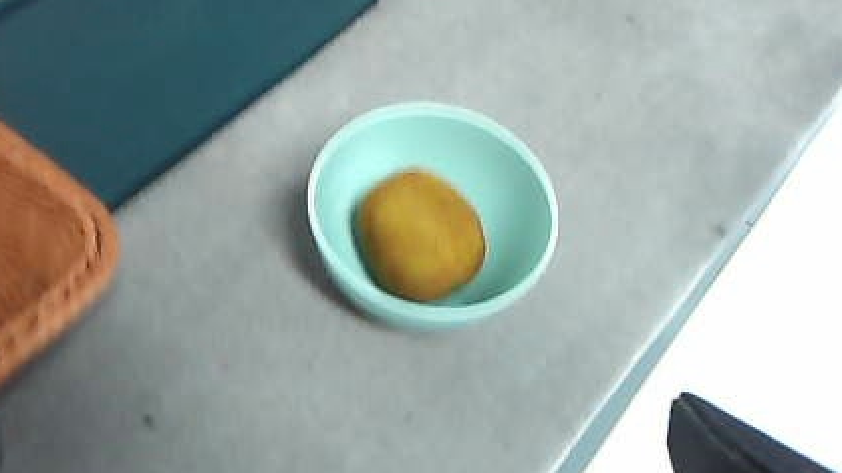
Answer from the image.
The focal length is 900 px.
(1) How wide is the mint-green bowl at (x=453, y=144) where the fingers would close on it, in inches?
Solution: Close to 4.7 in.
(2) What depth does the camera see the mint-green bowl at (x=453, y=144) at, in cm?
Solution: Depth: 47.3 cm.
